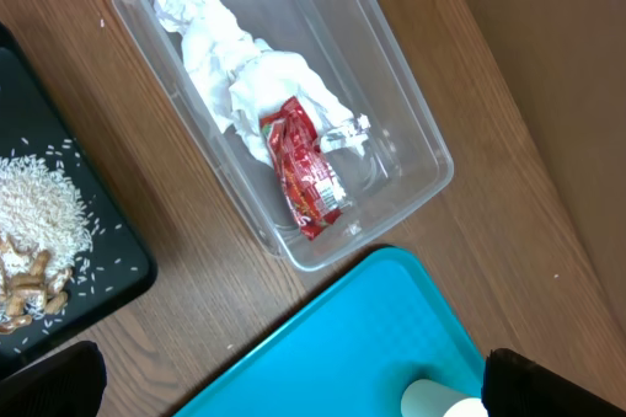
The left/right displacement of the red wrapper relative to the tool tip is 19 mm to the right.
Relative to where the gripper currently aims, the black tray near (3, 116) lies 264 mm to the left and 1 mm up.
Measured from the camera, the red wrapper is 411 mm away.
